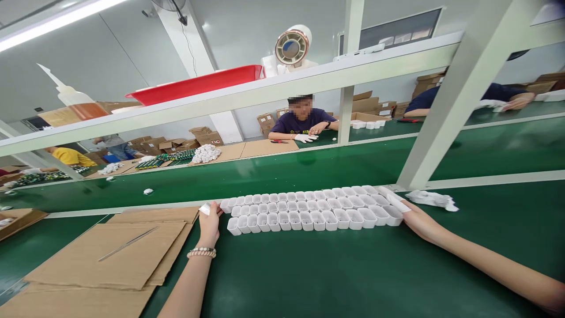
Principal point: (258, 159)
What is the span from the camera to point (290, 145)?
37.71 inches

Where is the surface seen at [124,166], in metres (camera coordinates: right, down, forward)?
(-1.251, 0.085, 1.311)

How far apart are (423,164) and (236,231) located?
538 mm

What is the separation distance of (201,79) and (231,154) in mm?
719

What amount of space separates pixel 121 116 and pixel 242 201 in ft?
1.523

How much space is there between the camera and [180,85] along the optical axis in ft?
1.040

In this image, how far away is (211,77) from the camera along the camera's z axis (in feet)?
1.022

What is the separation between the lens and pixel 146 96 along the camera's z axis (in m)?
0.333

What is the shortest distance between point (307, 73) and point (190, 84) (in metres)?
0.257

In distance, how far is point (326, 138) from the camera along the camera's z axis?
95.0 centimetres

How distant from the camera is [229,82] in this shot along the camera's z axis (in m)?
0.321

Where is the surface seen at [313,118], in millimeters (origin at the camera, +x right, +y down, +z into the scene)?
(445, -446, 1134)

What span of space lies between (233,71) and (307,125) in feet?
3.260

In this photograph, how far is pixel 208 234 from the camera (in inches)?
13.95

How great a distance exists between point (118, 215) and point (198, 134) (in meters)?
3.529

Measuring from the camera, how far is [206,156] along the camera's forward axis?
38.57 inches

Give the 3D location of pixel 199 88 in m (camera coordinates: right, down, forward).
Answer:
(-0.134, -0.217, 0.322)

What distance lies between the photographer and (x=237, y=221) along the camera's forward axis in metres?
0.391
